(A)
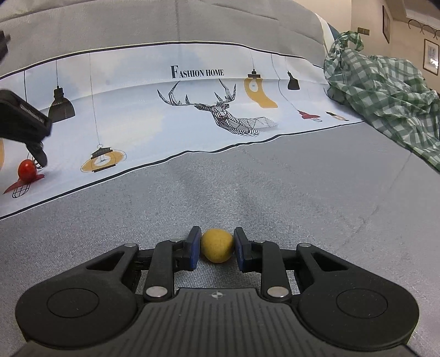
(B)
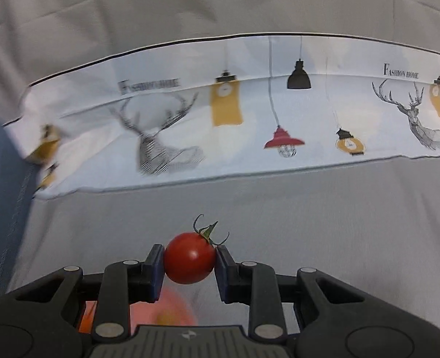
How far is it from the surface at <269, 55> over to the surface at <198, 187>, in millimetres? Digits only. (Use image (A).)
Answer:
502
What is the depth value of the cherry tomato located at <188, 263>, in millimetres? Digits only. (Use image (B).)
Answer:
128
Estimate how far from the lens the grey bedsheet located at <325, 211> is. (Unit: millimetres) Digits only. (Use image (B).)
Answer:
410
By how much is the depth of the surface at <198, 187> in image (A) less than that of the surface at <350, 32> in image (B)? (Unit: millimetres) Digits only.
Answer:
284
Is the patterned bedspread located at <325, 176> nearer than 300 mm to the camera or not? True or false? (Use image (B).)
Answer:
false
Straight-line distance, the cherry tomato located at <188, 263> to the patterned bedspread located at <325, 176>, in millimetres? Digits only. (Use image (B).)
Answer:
388
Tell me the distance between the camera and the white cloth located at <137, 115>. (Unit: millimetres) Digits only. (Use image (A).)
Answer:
347
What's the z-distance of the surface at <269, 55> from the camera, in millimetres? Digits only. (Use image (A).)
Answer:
498
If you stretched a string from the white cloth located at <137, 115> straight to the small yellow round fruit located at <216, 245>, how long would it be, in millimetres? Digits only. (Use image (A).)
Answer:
317
